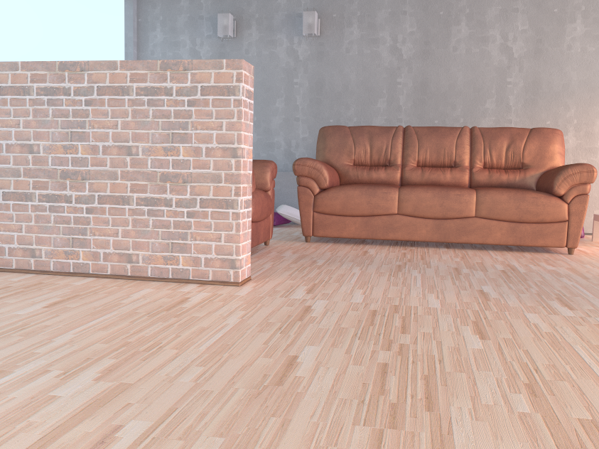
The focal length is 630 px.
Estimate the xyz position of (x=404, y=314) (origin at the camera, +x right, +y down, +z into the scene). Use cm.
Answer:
(42, 36, 249)

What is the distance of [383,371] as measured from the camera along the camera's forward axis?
177cm

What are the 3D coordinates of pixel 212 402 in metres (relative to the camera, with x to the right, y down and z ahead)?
(-0.21, 0.43, 1.49)

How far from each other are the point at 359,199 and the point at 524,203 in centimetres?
118

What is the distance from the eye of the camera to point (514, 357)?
193 cm

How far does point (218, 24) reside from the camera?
21.2 feet

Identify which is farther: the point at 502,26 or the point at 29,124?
the point at 502,26

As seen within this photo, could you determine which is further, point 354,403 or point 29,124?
point 29,124

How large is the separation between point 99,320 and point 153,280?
0.80m

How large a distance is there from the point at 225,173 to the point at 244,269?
1.57 feet

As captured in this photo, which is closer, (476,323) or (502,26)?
(476,323)

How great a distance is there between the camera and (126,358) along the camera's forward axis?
1821 mm

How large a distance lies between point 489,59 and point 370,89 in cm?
117

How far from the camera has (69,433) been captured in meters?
1.30

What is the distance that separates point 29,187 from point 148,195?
637 mm

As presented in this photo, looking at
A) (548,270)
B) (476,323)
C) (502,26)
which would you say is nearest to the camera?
(476,323)

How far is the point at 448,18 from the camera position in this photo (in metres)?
6.21

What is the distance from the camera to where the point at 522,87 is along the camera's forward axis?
613 centimetres

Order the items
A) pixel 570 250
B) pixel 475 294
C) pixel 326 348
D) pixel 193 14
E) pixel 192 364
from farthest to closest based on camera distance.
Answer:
pixel 193 14 → pixel 570 250 → pixel 475 294 → pixel 326 348 → pixel 192 364

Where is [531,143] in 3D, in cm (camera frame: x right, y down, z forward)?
(190, -67, 519)

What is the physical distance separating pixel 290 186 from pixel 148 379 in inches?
192

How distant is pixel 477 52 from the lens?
20.3 ft

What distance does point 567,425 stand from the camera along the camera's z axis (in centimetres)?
142
